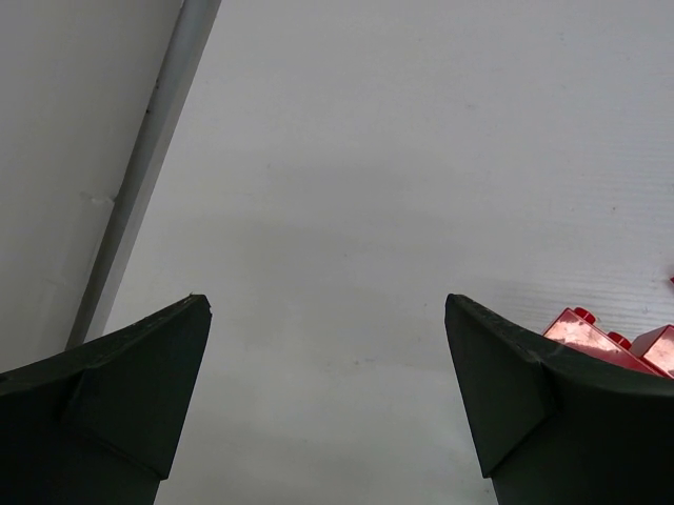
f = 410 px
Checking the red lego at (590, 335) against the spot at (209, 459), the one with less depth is the red lego at (590, 335).
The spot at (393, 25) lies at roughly 331 mm from the camera.
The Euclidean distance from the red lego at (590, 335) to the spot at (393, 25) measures 280 mm.
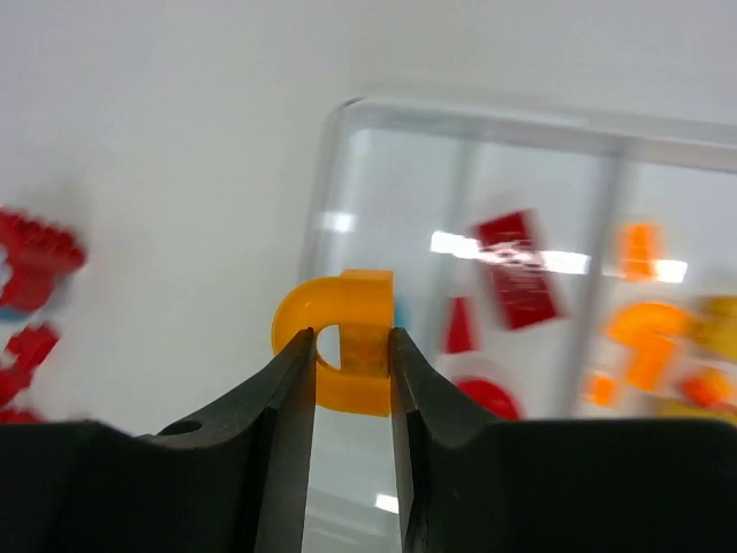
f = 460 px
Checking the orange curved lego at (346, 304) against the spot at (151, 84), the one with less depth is the orange curved lego at (346, 304).
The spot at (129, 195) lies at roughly 337 mm from the camera.
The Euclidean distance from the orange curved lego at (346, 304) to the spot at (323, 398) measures 33 mm.
